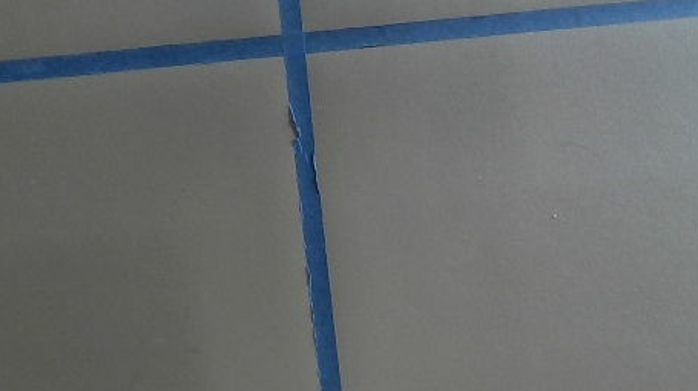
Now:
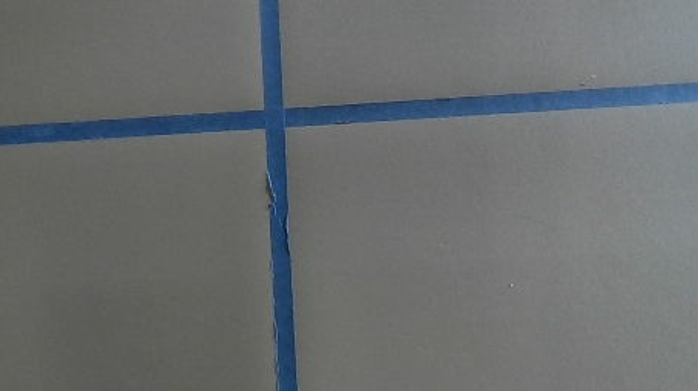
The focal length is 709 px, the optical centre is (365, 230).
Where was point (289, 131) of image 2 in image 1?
[310, 57]
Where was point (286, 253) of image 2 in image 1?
[315, 193]
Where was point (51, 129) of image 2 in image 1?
[41, 64]
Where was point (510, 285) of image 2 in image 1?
[553, 216]
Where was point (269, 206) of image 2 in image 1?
[293, 142]
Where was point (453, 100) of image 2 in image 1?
[487, 18]
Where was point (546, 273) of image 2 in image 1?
[590, 201]
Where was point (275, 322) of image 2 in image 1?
[307, 267]
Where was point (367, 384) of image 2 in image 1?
[408, 326]
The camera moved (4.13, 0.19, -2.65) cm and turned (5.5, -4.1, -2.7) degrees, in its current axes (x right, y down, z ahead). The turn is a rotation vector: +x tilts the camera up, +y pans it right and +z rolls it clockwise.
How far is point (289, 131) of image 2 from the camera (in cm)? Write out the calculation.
In image 1: (310, 57)
Lens distortion: small
With the camera's turn undone = (310, 57) rotated by (-5.5, 4.1, 2.7) degrees = (368, 127)
Disparity in x = 368 - 289 = 79 px
Pixels from centre = 368 - 365 = 3 px
Depth = (focal length * move right - pixels from centre * move ahead) / disparity = (709 * 4.13 - 3 * (-2.65)) / 79 = (2928.17 - (-7.95)) / 79 = 2936.12 / 79 = 37.2 cm
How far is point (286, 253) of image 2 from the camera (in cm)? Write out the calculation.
In image 1: (315, 193)
Lens distortion: small
With the camera's turn undone = (315, 193) rotated by (-5.5, 4.1, 2.7) degrees = (366, 260)
Disparity in x = 366 - 286 = 80 px
Pixels from centre = 366 - 365 = 1 px
Depth = (focal length * move right - pixels from centre * move ahead) / disparity = (709 * 4.13 - 1 * (-2.65)) / 80 = (2928.17 - (-2.65)) / 80 = 2930.82 / 80 = 36.6 cm
